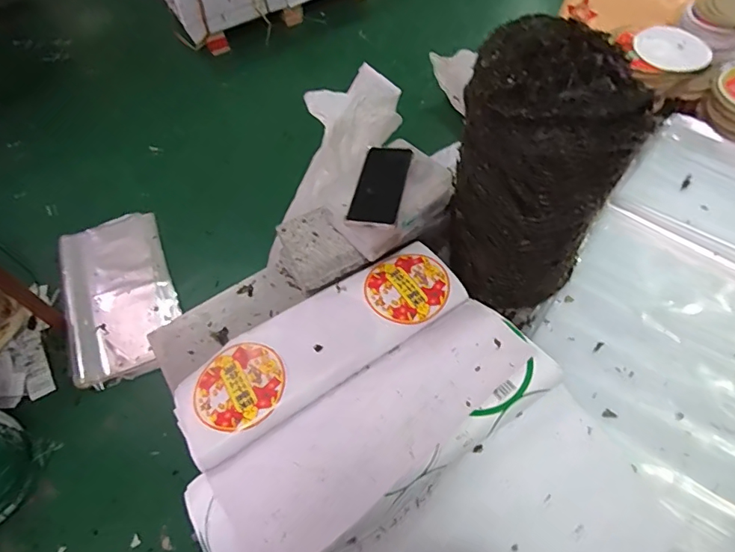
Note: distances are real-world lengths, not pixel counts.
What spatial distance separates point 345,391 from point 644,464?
412mm

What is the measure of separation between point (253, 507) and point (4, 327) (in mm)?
1274

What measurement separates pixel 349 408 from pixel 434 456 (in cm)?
13.5

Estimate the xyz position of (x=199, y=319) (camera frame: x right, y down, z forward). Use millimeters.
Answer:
(-277, 72, 803)

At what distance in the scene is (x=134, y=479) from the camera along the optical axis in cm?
128.2

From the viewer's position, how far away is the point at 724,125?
0.902 m

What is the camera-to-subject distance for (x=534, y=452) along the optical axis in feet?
2.098

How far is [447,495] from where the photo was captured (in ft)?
2.073

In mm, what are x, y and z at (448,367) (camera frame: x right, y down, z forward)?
(116, 131, 684)

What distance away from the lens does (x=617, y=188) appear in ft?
2.877

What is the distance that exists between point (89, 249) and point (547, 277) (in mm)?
1522

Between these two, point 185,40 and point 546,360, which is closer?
point 546,360

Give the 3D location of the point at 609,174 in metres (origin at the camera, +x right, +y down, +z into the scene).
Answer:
(0.271, -0.113, 0.533)

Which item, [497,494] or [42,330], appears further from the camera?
[42,330]

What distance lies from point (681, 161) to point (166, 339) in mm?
973

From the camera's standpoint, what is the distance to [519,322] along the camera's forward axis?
2.501ft

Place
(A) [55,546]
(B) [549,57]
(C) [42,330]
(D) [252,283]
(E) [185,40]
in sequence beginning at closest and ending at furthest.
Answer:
1. (B) [549,57]
2. (D) [252,283]
3. (A) [55,546]
4. (C) [42,330]
5. (E) [185,40]

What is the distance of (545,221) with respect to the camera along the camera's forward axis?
582 millimetres

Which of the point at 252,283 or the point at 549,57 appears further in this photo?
the point at 252,283

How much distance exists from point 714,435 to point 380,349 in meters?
0.472

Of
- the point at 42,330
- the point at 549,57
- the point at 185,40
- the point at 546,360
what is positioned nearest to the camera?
the point at 549,57

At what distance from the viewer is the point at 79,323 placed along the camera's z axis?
151.6cm

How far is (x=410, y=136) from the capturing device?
1.995 metres
